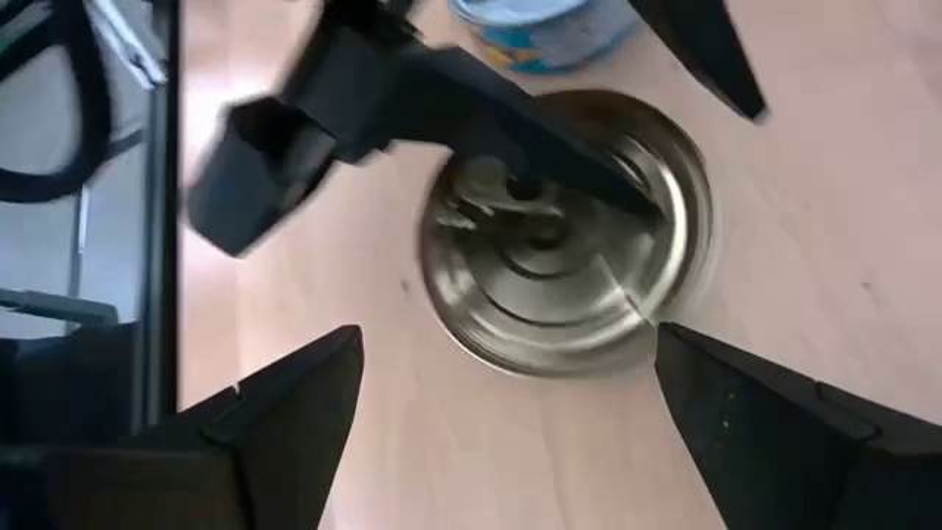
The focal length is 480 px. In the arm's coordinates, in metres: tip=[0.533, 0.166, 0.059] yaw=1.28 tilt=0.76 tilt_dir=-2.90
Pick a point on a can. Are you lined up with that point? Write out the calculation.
Can: at (540, 36)
Where the gripper would land if it went straight down: (573, 361)
Error right in the picture ~ -0.001 m
Error up in the picture ~ 0.115 m
Picture right, in the arm's axes = (cos(yaw), sin(yaw)) = (cos(1.28), sin(1.28)) = (0.287, 0.958)
Picture up, in the arm's axes = (-sin(yaw), cos(yaw)) = (-0.958, 0.287)
Move = error right * picture right + error up * picture up = -0.001 * (0.287, 0.958) + 0.115 * (-0.958, 0.287) = (-0.110, 0.032) m
Goal = tip + move = (0.533, 0.166) + (-0.110, 0.032) = (0.423, 0.198) m
Distance to move = sqrt((-0.110)**2 + 0.032**2) = 0.115 m
Lined up (within 0.02 m)? 0.115 >= 0.02, so no
